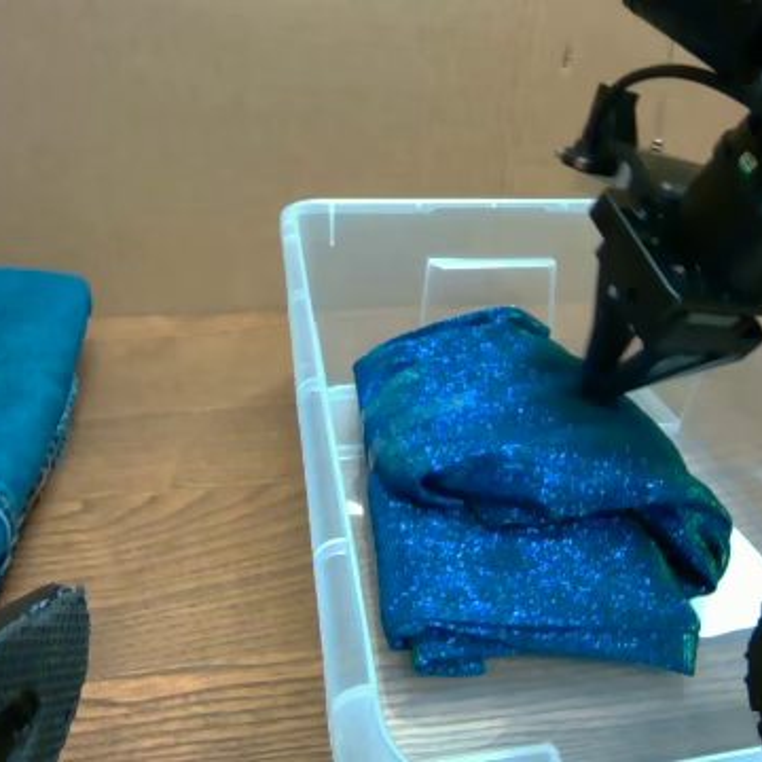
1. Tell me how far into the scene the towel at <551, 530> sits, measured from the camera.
292 millimeters
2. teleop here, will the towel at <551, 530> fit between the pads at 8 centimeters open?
no
